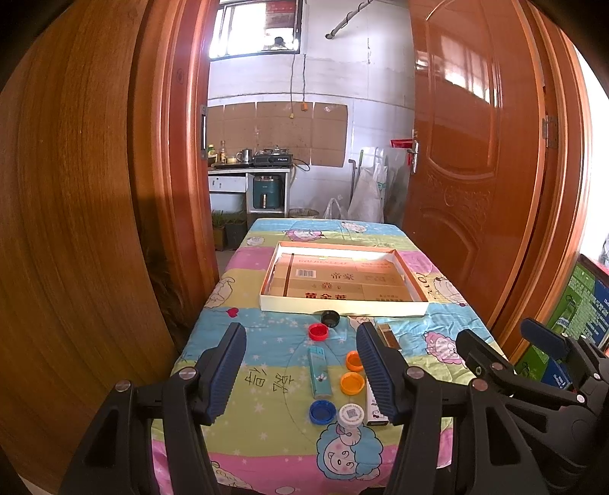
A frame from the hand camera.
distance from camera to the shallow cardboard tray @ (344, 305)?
The shallow cardboard tray @ (344, 305) lies at roughly 378 mm from the camera.
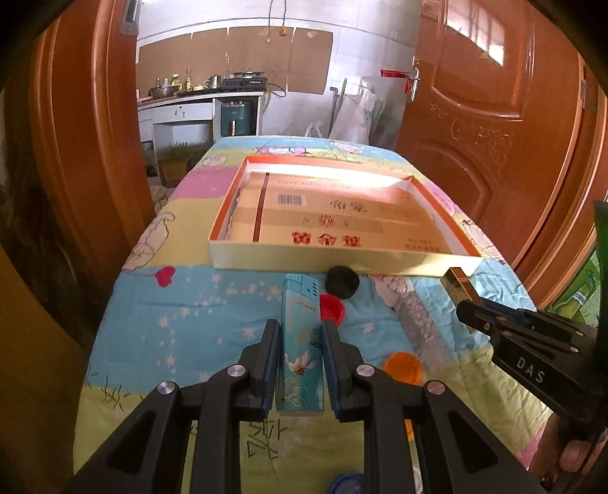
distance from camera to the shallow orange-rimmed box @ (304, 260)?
The shallow orange-rimmed box @ (304, 260) lies at roughly 206 mm from the camera.
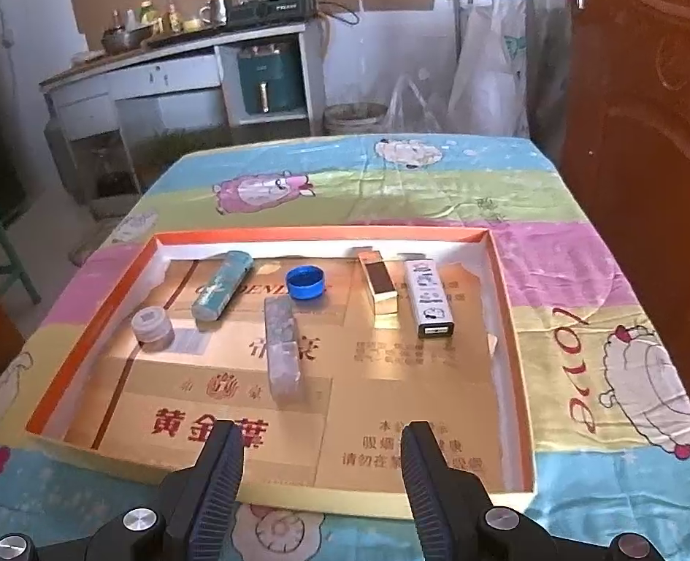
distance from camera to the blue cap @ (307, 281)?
The blue cap @ (307, 281) lies at roughly 357 mm from the camera.
